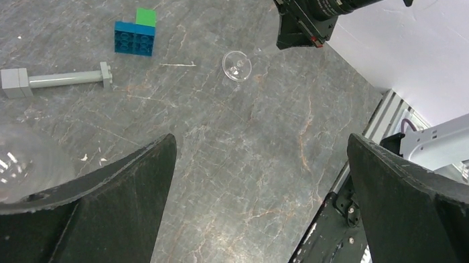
Prompt: Which half of the photo would a careless crop have to discard to lose the grey peg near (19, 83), right or left?
Response: Left.

Prompt: Were the photo reflected across its horizontal midline, where would the grey peg end up, left or right?
Response: Left.

Prompt: In top-left-origin pixel coordinates, would checking whether the y of the blue brick near (133, 35) is below the y of the grey peg numerically return true?
Response: Yes.

